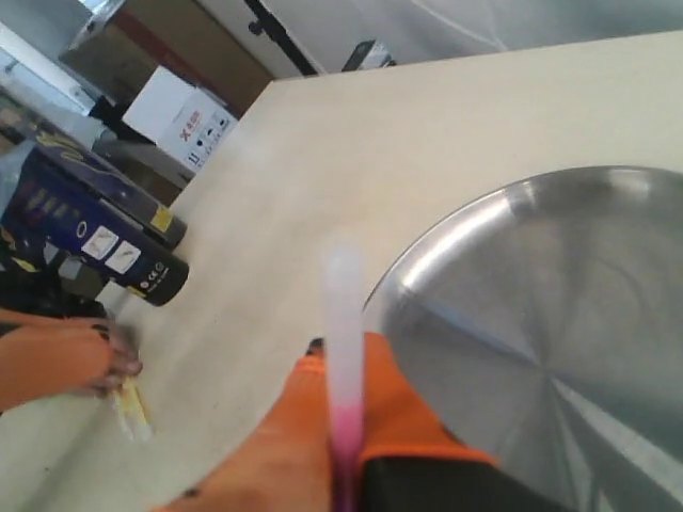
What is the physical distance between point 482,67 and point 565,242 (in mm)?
267

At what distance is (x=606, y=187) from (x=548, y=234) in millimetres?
45

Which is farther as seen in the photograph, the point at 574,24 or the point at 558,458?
the point at 574,24

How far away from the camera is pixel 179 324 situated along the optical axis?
0.604 meters

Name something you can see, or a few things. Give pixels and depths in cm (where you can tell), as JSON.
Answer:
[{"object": "stick", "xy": [344, 309]}, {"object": "plate", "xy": [555, 320], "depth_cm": 30.8}]

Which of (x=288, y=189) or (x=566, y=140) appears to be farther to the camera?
(x=288, y=189)

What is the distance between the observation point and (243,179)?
0.744 m

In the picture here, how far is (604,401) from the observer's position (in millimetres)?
265

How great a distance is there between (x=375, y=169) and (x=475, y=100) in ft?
0.386

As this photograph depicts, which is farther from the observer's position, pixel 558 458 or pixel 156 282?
pixel 156 282

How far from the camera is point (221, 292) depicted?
58.9cm

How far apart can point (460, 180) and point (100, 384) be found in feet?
1.527

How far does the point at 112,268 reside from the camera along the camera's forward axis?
2.008 feet

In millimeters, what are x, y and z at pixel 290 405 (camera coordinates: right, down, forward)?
(-8, 28, 86)

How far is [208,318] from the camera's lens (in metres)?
0.571

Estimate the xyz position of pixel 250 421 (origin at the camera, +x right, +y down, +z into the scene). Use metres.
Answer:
(-0.074, 0.151, 0.429)

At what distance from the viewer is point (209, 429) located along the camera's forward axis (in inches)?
17.87

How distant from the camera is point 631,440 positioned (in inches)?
9.76
